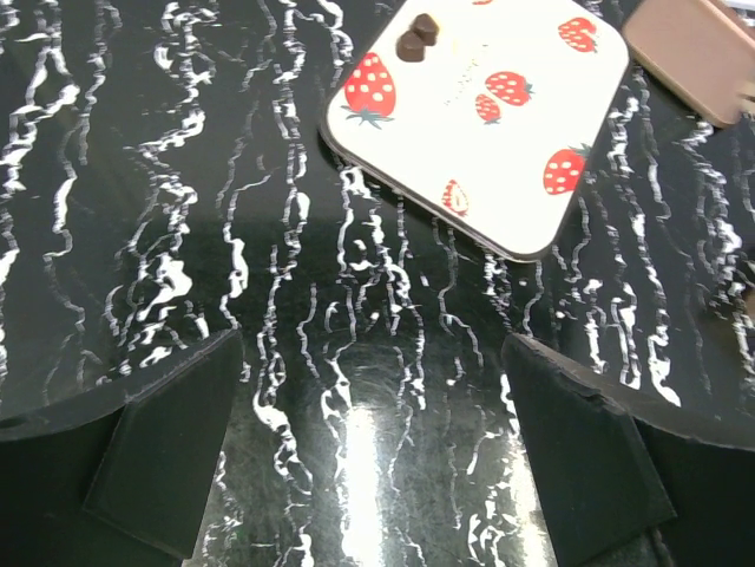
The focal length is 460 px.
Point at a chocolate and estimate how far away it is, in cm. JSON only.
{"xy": [409, 47], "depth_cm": 48.2}
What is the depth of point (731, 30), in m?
0.633
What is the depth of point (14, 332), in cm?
34.6
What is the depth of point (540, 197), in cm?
48.1
